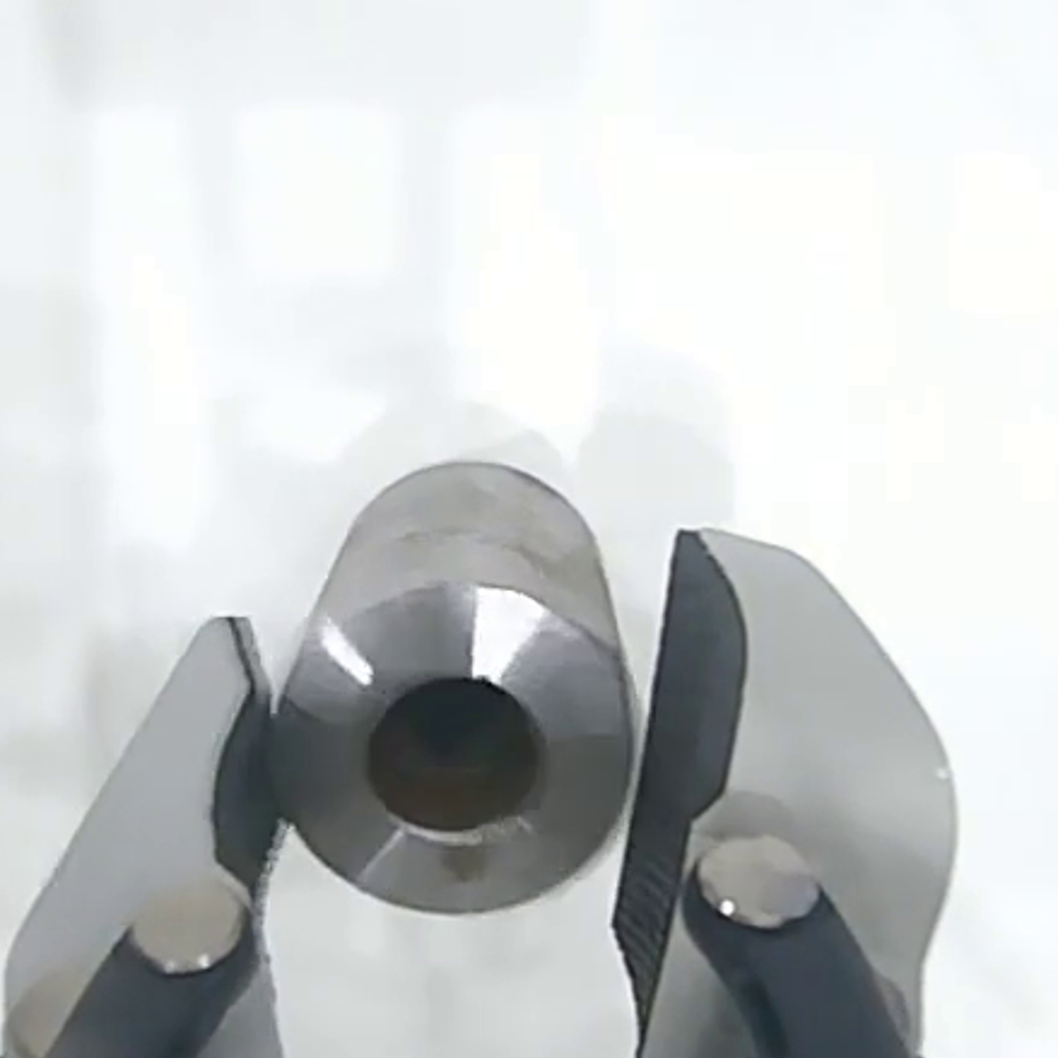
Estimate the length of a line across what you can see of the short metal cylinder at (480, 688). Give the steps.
True size ≈ 3.0 cm
Opposite edges: (283, 688), (630, 688)
Apparent size = 630 − 283 = 347 px
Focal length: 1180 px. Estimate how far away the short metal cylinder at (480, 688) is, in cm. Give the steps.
Depth = focal length × true size ÷ apparent size = 1180 × 3.0 ÷ 347 = 10.2 cm
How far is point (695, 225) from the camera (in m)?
0.147
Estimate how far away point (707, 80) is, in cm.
14.1
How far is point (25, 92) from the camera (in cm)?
14.5
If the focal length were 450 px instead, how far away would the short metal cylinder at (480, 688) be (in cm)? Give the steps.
Depth = focal length × true size ÷ apparent size = 450 × 3.0 ÷ 347 = 3.9 cm
